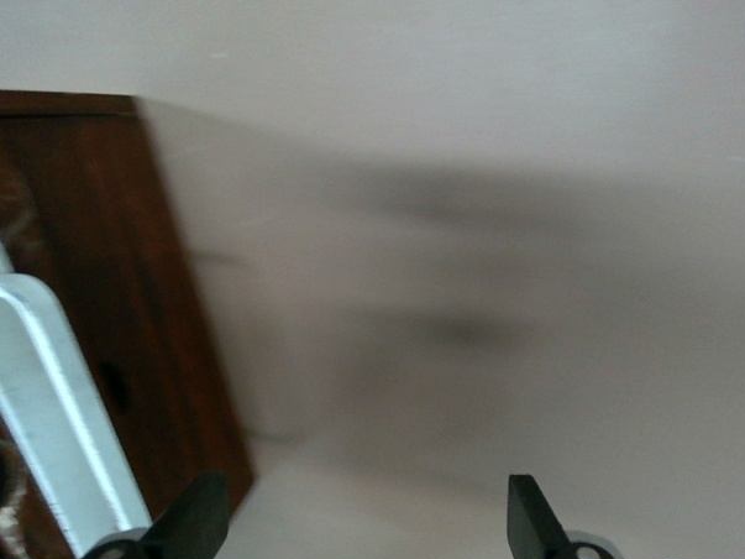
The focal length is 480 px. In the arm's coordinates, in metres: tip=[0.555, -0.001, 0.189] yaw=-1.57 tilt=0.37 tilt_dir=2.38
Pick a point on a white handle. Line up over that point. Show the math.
White handle: at (56, 408)
Where the gripper would land: (451, 266)
Gap right in the image ≈ -0.179 m
Gap up in the image ≈ -0.036 m
Image right, in the arm's axes = (cos(yaw), sin(yaw)) = (cos(-1.57), sin(-1.57)) = (0.001, -1.000)
Image up, in the arm's axes = (-sin(yaw), cos(yaw)) = (1.000, 0.001)
Move = gap right × image right + gap up × image up = -0.179 × (0.001, -1.000) + (-0.036) × (1.000, 0.001) = (-0.036, 0.179) m
Goal = tip + move = (0.555, -0.001) + (-0.036, 0.179) = (0.519, 0.178) m
Distance to move = √((-0.036)² + 0.179²) = 0.183 m
Lined up already (within 0.02 m)? 0.183 ≥ 0.02, so no
